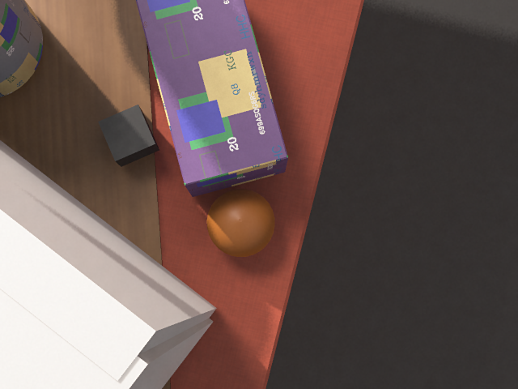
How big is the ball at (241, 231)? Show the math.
True size ≈ 4.1 cm
Opposite edges: (241, 189), (241, 256)
Size in pixels = 256 - 189 = 67 px
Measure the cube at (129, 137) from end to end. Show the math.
True size ≈ 3.4 cm
Opposite edges: (118, 112), (139, 159)
Size in pixels = √((139 - 118)² + (159 - 112)²) = 51 px
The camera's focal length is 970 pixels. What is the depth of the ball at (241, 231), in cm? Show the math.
Depth = focal length × true size / size in pixels = 970 × 4.1 / 67 = 59.4 cm
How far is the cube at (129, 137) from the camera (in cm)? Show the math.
Depth = focal length × true size / size in pixels = 970 × 3.4 / 51 = 64.7 cm
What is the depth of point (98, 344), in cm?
24.9
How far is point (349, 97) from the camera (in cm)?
153.4
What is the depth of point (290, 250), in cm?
63.2
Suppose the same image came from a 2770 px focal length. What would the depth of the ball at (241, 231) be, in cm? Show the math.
Depth = focal length × true size / size in pixels = 2770 × 4.1 / 67 = 169.5 cm
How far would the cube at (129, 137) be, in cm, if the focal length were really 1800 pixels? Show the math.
Depth = focal length × true size / size in pixels = 1800 × 3.4 / 51 = 120.0 cm
